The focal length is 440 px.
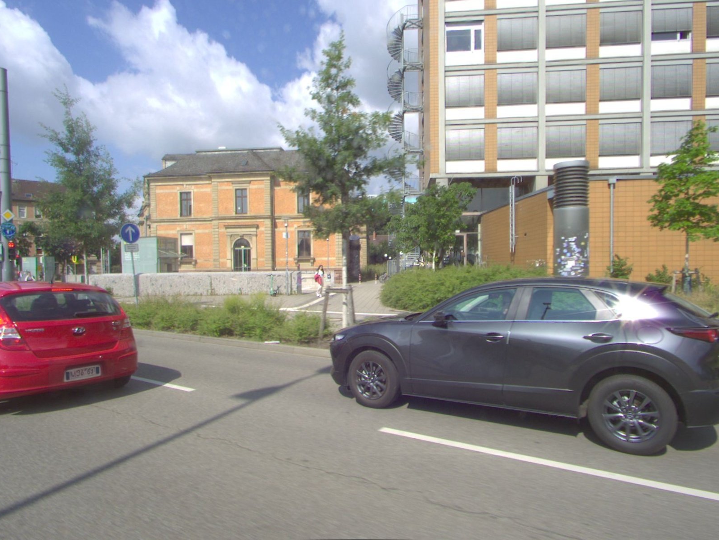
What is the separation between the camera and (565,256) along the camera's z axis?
40.9 feet

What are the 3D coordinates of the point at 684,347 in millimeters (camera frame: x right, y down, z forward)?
(2741, 631, 3724)

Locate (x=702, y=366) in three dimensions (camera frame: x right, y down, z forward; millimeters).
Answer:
(2808, 765, 3614)

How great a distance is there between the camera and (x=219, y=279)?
2631 centimetres

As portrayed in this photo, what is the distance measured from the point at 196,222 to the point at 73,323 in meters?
42.6

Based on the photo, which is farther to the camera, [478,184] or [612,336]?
[478,184]

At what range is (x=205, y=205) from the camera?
1782 inches

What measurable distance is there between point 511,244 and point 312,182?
19179 mm

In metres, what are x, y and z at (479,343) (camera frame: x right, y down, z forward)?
(1.24, 0.73, 4.55)

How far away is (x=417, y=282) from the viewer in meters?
16.1

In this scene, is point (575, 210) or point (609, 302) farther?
point (575, 210)

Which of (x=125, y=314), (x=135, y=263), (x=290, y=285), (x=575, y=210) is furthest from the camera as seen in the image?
(x=135, y=263)

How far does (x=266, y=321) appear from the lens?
35.2ft

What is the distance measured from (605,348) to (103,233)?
642 inches

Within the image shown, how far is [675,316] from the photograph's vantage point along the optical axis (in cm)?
381

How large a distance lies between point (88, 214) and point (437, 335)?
15510mm

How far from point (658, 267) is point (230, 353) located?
1795 cm

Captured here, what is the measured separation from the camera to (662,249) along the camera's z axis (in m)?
18.5

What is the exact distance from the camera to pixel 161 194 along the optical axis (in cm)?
4571

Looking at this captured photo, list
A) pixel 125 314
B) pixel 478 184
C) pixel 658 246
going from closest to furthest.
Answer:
pixel 125 314, pixel 658 246, pixel 478 184

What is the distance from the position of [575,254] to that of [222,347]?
31.4 ft

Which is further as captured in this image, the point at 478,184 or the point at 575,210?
the point at 478,184

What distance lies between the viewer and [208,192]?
45.2 m
